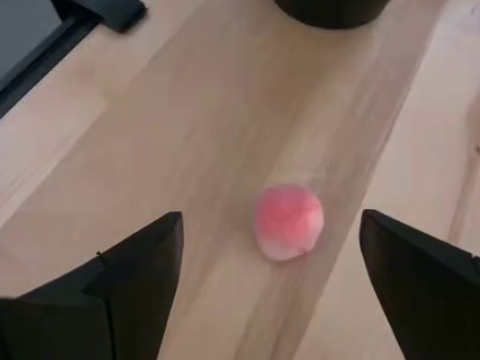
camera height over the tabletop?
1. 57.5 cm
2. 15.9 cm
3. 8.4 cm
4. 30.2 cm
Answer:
2
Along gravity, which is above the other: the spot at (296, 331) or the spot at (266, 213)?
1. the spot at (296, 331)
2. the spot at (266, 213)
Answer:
2
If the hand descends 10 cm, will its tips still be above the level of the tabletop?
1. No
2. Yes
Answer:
1
